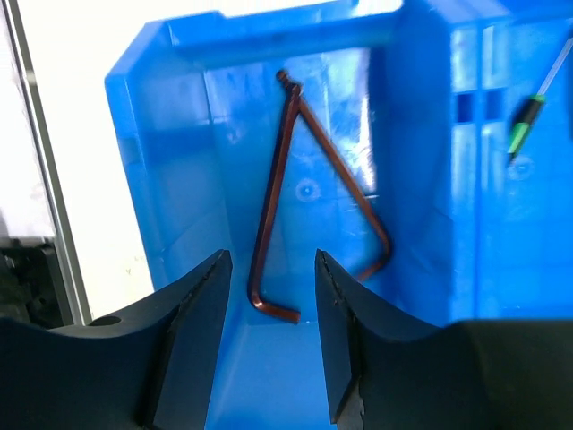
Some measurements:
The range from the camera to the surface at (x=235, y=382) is 23.4 cm.
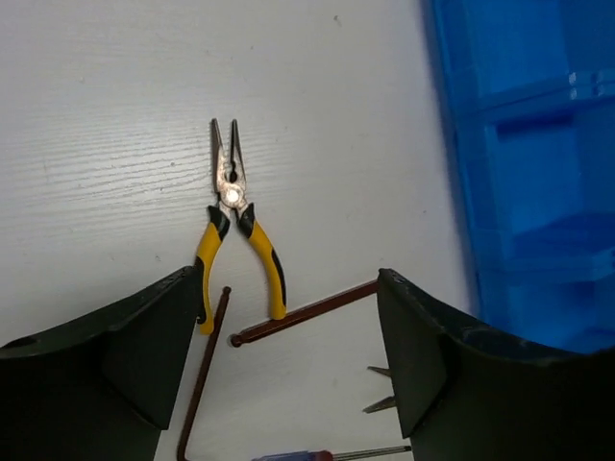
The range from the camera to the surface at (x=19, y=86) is 24.6 cm.
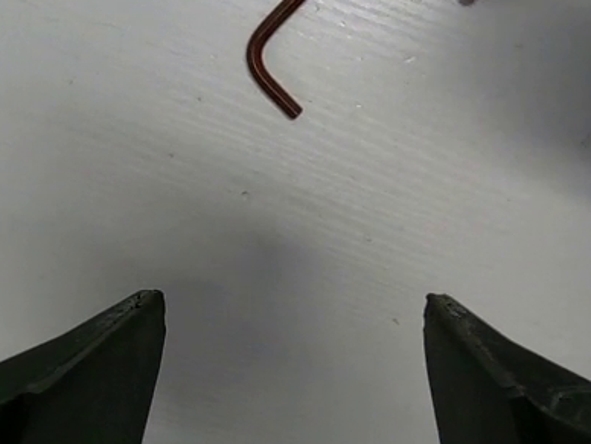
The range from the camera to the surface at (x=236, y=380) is 27.3 cm.
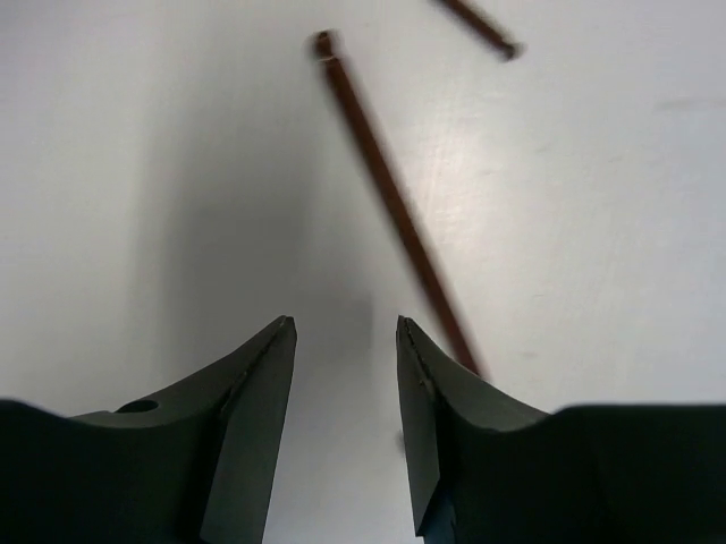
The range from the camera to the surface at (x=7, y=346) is 18.9 cm.
